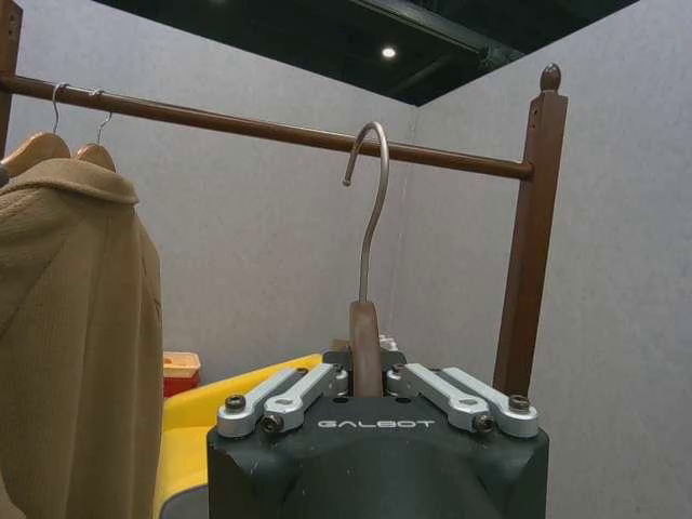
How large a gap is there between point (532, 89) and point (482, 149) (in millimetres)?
368

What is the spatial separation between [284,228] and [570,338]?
1.407m

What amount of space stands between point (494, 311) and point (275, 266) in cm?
110.4

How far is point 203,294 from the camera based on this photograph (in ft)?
6.873

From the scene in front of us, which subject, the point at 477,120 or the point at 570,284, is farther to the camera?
the point at 477,120

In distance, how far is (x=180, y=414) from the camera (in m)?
1.816

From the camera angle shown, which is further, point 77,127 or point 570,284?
point 77,127

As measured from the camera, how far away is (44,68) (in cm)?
178.5

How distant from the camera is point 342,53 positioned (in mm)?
4374

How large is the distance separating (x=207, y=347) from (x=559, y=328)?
5.197 feet

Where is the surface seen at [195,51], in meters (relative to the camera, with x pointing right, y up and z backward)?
(-0.693, 1.005, -1.998)

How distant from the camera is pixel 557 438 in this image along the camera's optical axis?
137.4cm

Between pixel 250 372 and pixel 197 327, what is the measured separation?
1.200 ft

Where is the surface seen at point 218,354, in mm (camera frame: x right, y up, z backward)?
(-618, -463, -2141)

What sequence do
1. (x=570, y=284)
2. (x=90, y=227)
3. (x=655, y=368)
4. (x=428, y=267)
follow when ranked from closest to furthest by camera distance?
1. (x=90, y=227)
2. (x=655, y=368)
3. (x=570, y=284)
4. (x=428, y=267)

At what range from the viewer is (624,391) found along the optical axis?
1223mm

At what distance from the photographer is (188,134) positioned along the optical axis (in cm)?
194.1

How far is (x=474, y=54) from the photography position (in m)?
4.010

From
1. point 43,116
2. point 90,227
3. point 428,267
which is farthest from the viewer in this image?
point 428,267

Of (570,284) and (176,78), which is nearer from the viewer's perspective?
(570,284)

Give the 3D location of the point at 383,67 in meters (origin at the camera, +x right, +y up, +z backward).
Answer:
(0.512, 2.371, -5.119)

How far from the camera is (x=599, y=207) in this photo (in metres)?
1.369

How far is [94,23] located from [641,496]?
2628mm
